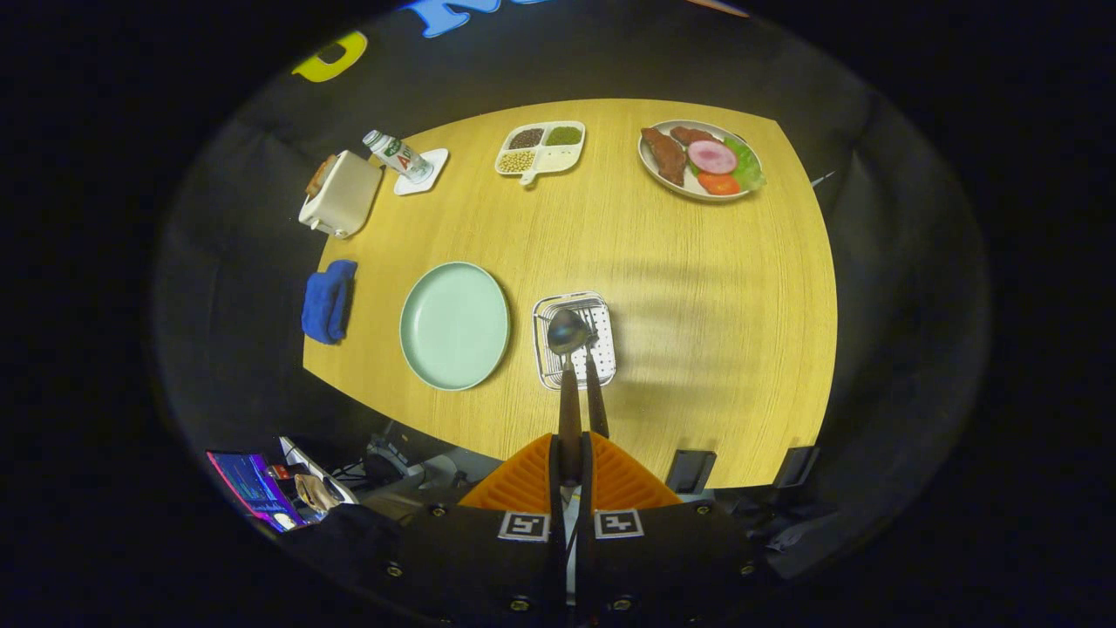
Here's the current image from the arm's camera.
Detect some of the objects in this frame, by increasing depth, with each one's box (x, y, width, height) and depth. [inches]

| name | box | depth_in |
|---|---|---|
| plate of food | [637, 119, 129, 82] | 13.3 |
| bottle | [363, 130, 70, 53] | 14.8 |
| white divided tray | [494, 120, 92, 67] | 16.5 |
| light green plate | [400, 262, 109, 129] | 16.6 |
| plate of food | [494, 120, 92, 68] | 16.9 |
| blue towel | [302, 260, 55, 85] | 17.7 |

